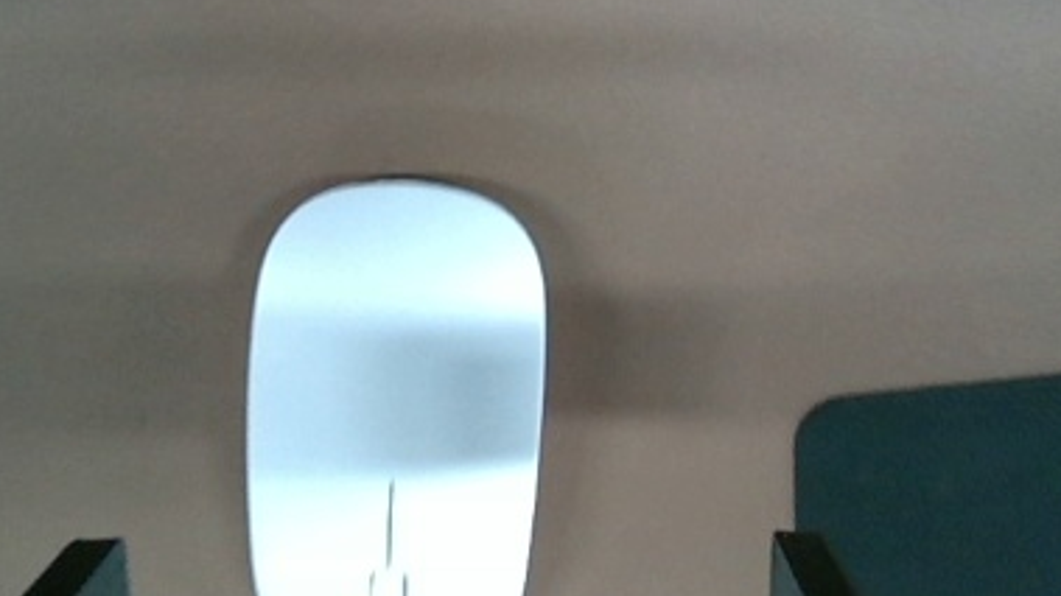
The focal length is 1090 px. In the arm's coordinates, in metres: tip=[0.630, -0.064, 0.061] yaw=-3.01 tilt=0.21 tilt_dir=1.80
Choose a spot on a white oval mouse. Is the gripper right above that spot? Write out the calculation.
White oval mouse: at (398, 300)
Where the gripper would land: (465, 374)
Error right in the picture ≈ -0.013 m
Error up in the picture ≈ 0.015 m
Picture right, in the arm's axes = (cos(yaw), sin(yaw)) = (cos(-3.01), sin(-3.01)) = (-0.991, -0.131)
Picture up, in the arm's axes = (-sin(yaw), cos(yaw)) = (0.131, -0.991)
Move = error right × picture right + error up × picture up = -0.013 × (-0.991, -0.131) + 0.015 × (0.131, -0.991) = (0.015, -0.013) m
New position = tip + move = (0.630, -0.064) + (0.015, -0.013) = (0.645, -0.077) m
Distance to move = √(0.015² + (-0.013)²) = 0.01985 m
Lined up (within 0.02 m)? 0.01985 < 0.02, so yes
